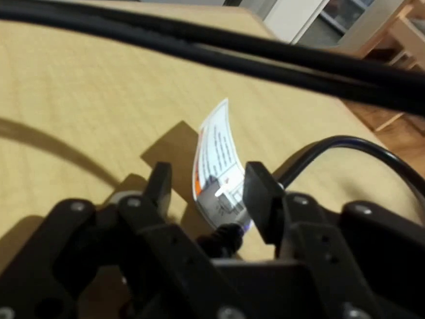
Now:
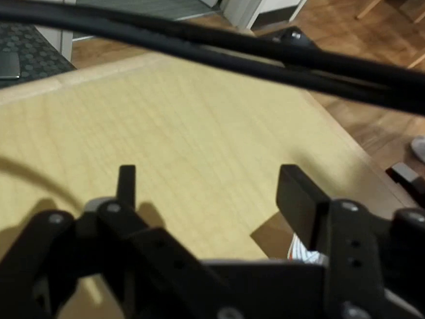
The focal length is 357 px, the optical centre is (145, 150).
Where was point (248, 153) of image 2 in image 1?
[247, 110]
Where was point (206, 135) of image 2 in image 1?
[198, 83]
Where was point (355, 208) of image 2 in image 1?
on the gripper
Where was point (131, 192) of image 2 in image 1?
on the gripper
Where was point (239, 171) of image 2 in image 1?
[237, 124]
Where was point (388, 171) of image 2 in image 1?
hidden
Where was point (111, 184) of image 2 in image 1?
[75, 105]
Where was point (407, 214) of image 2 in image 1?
on the gripper
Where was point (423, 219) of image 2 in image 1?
on the gripper
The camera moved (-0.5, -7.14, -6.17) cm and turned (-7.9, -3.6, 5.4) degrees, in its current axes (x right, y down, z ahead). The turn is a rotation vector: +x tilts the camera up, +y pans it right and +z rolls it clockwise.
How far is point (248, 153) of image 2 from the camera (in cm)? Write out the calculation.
Match in image 1: (247, 110)
Lens distortion: small
With the camera's turn undone = (247, 110) rotated by (7.9, 3.6, -5.4) degrees = (268, 47)
Parallax in y = 47 − 153 = -106 px
Pixels from centre = 47 − 150 = -103 px
Depth = (focal length × move down − pixels from centre × move ahead) / parallax = (357 × (-7.14) − (-103) × (-6.17)) / (-106) = (-2548.98 − 635.51) / (-106) = -3184.49 / (-106) = 30.0 cm
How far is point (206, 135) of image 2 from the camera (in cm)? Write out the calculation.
Match in image 1: (198, 83)
Lens distortion: small
With the camera's turn undone = (198, 83) rotated by (7.9, 3.6, -5.4) degrees = (214, 23)
Parallax in y = 23 − 135 = -112 px
Pixels from centre = 23 − 150 = -127 px
Depth = (focal length × move down − pixels from centre × move ahead) / parallax = (357 × (-7.14) − (-127) × (-6.17)) / (-112) = (-2548.98 − 783.59) / (-112) = -3332.57 / (-112) = 29.8 cm
